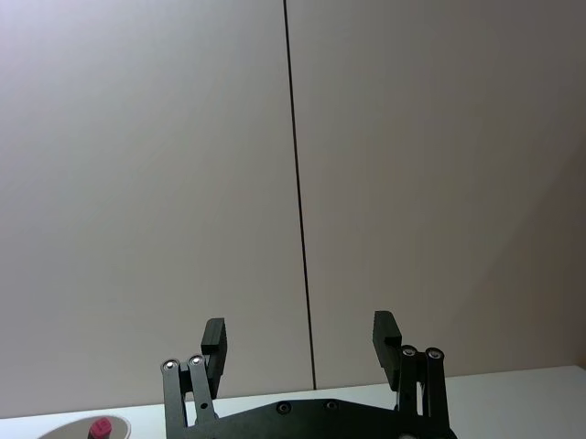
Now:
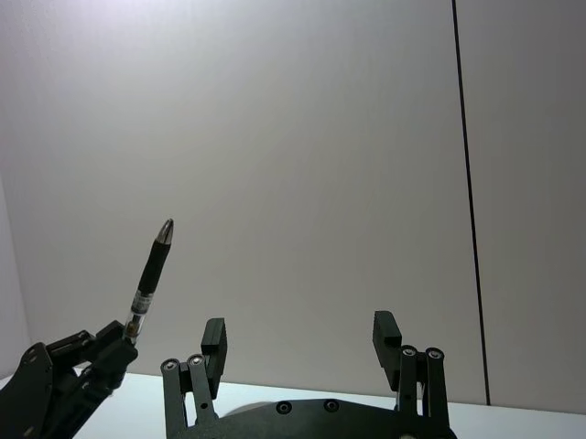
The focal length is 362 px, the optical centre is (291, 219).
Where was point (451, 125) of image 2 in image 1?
[286, 141]
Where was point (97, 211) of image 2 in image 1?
out of view
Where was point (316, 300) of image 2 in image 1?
[155, 308]
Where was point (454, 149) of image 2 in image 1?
[288, 163]
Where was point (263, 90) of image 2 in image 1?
[101, 83]
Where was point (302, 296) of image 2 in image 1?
[139, 305]
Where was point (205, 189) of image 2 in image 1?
[22, 187]
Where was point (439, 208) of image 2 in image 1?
[274, 215]
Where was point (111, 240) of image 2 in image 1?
out of view
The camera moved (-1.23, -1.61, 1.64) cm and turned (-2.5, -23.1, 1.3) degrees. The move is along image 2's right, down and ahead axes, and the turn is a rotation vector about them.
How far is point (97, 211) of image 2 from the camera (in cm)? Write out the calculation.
Match in image 1: out of view, so can't triangulate
Depth by eye: about 71.9 cm
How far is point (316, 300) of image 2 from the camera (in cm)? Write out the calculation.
Match in image 1: (155, 308)
Lens distortion: small
Without the rotation = (155, 308) rotated by (2.5, 23.1, -1.3) degrees = (309, 288)
Shift in y = 288 - 300 = -12 px
Pixels from centre = 288 - 219 = 69 px
Depth = (focal length * move down - pixels from centre * move ahead) / shift = (362 * (-1.61) - 69 * 1.64) / (-12) = (-582.82 - 113.16) / (-12) = -695.98 / (-12) = 58.0 cm
